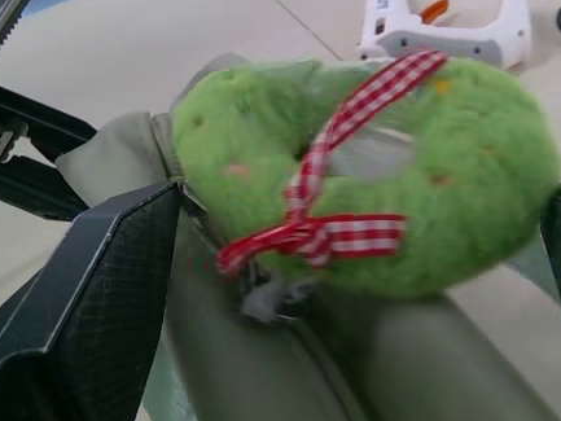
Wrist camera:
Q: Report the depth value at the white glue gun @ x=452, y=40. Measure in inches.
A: 13.7 inches
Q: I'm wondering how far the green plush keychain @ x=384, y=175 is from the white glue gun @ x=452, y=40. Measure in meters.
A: 0.290 meters
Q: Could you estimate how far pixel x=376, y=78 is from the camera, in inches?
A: 4.3 inches
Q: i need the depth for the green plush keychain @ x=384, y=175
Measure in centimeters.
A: 10.1 centimeters
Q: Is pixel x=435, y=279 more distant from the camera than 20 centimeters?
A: no
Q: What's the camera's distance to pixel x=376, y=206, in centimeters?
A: 9.7 centimeters
